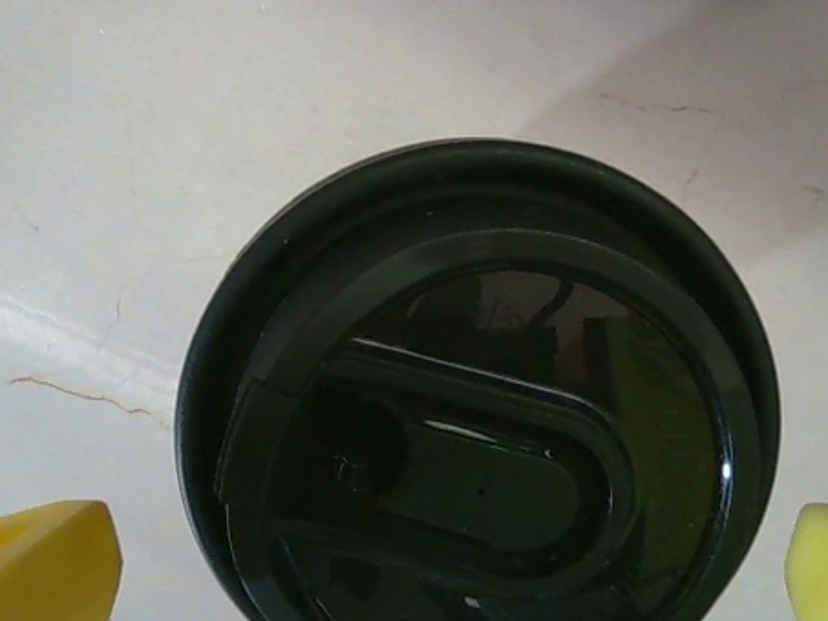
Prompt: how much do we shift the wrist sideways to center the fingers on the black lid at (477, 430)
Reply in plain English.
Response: Looks like 0.3 centimetres right.

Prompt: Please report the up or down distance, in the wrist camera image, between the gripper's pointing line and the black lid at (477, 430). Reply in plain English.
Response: Target offset 1.6 centimetres up.

